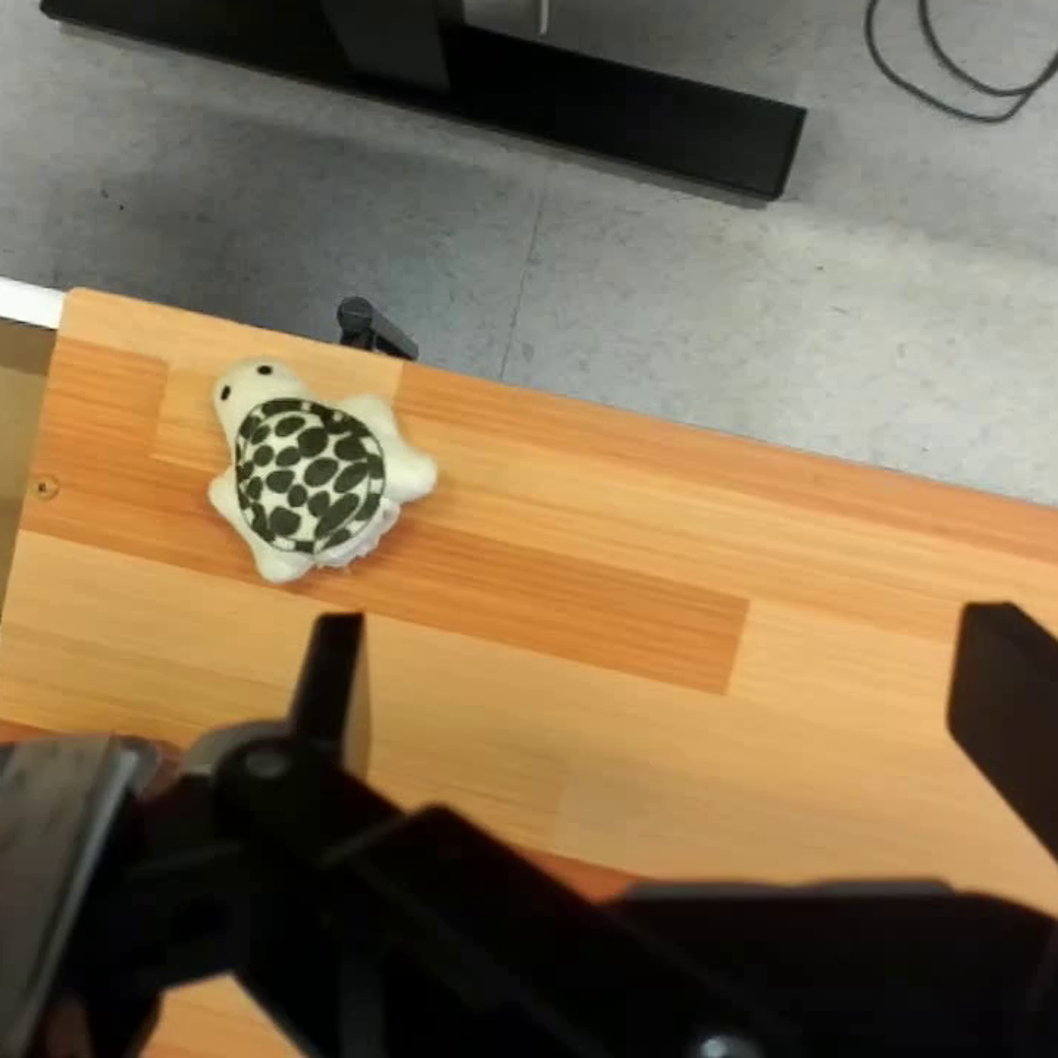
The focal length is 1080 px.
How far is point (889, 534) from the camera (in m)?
0.33
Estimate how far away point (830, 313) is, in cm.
93.0
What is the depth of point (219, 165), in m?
0.93
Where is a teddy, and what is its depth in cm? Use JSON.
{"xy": [310, 475], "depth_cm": 32.0}
